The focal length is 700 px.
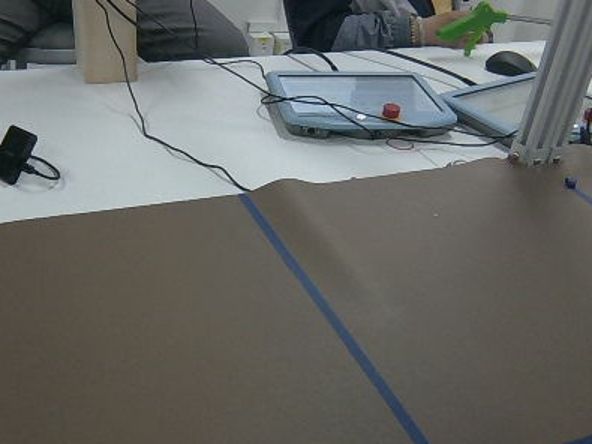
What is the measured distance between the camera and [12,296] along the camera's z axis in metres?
0.56

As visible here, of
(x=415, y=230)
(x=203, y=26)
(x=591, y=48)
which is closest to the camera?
(x=415, y=230)

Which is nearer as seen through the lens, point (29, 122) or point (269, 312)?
point (269, 312)

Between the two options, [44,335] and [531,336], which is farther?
[531,336]

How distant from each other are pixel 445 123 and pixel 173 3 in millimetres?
670

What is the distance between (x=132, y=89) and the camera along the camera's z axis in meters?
1.23

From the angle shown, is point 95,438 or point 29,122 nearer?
point 95,438

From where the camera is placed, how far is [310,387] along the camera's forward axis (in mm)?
525

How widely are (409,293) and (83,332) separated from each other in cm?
29.5

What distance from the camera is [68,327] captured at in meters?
0.54

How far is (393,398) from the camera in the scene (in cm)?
52.8

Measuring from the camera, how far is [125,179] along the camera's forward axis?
965 mm

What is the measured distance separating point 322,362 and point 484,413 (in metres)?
0.13

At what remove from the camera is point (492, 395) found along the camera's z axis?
548 millimetres

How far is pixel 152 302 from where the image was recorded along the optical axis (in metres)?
0.58

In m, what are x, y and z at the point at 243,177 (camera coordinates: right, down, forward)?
(-0.077, -0.064, 1.017)

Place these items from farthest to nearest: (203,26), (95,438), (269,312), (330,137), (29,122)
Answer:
(203,26)
(330,137)
(29,122)
(269,312)
(95,438)

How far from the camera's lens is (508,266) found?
28.08 inches

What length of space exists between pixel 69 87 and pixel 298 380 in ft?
2.81

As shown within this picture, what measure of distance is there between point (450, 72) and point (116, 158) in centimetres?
81.1

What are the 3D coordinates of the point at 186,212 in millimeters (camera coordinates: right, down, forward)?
(-113, -10, 716)

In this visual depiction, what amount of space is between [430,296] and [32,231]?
37.9 centimetres

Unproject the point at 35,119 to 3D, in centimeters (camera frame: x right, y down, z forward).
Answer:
(-40.7, -16.0, 108.3)
